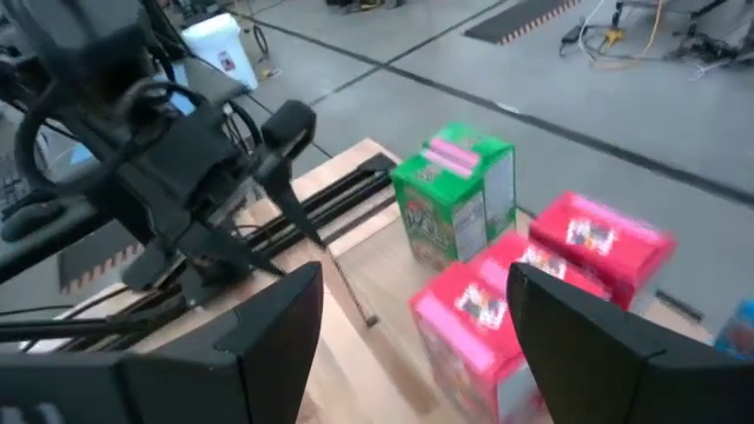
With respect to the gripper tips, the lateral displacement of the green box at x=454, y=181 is 0.046 meters to the right.
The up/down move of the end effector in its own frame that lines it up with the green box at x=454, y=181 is 0.027 meters down.
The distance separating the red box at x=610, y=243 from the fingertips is 0.172 meters.
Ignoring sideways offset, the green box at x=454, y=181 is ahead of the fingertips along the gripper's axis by 0.199 meters.
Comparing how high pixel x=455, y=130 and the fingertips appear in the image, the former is higher.
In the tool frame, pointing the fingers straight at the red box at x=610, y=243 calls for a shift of 0.126 meters to the right and 0.040 meters down.
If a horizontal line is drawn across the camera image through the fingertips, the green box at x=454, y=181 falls above it.
